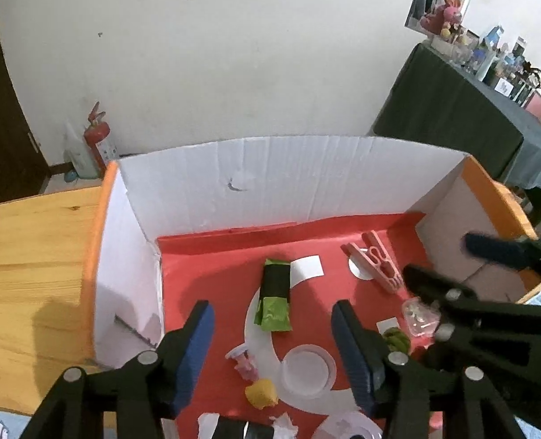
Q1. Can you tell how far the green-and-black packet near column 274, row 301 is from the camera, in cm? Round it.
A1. 19 centimeters.

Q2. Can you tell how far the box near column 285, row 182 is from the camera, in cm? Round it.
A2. 19 centimeters.

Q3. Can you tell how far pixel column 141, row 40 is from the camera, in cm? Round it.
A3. 80 centimeters.

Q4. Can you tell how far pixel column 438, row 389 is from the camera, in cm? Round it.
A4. 6 centimeters.

